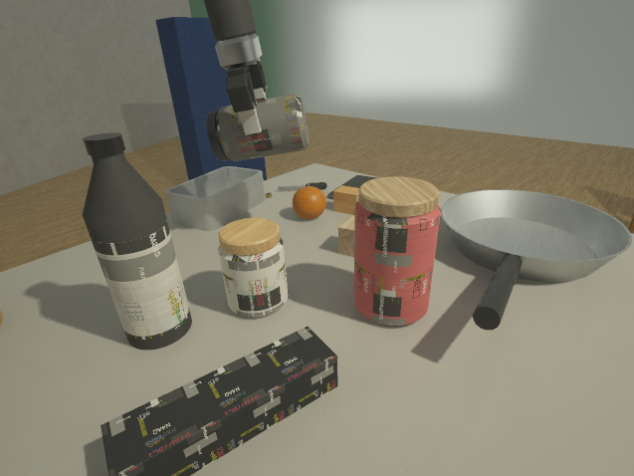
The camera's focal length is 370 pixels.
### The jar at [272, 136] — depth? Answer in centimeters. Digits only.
49.3

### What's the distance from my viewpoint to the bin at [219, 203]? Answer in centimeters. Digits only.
63.3

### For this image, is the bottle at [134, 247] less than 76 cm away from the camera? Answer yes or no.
yes

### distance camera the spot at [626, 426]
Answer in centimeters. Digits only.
29.1

